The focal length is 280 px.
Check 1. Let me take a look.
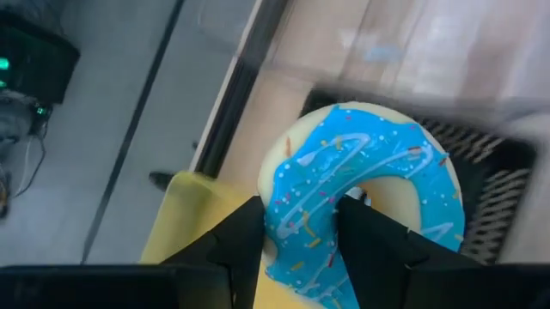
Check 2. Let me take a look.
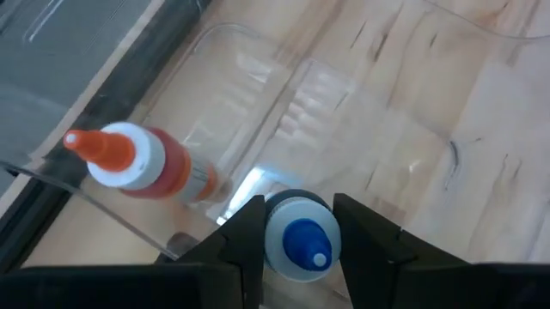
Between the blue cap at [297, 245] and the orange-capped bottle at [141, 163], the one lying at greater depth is the orange-capped bottle.
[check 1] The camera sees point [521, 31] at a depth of 0.214 meters.
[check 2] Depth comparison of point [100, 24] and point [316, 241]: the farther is point [100, 24].
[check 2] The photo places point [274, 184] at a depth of 0.206 meters.
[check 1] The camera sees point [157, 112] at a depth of 1.604 meters.
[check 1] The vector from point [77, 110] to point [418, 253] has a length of 2.425 meters.
